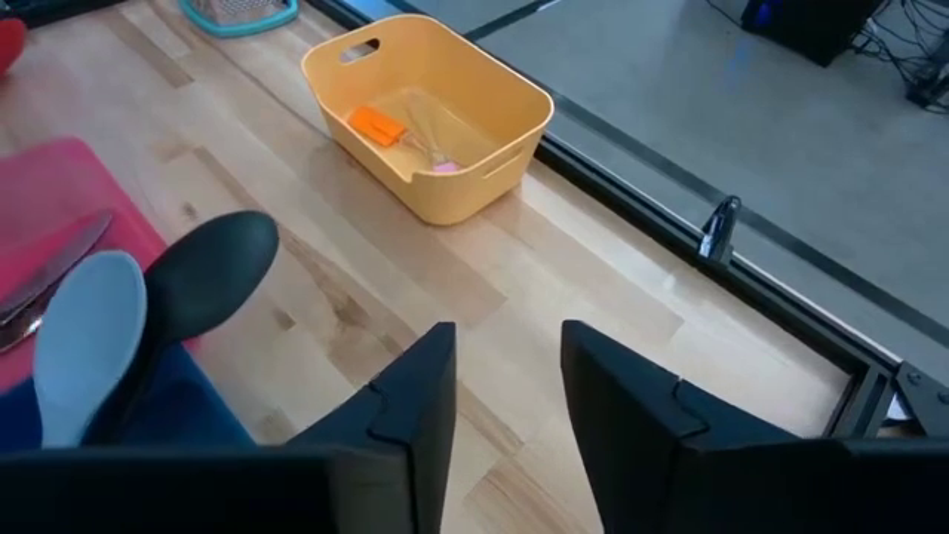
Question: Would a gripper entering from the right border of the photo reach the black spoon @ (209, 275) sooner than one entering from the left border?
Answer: No.

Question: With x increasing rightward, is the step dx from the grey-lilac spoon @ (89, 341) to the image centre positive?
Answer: Yes.

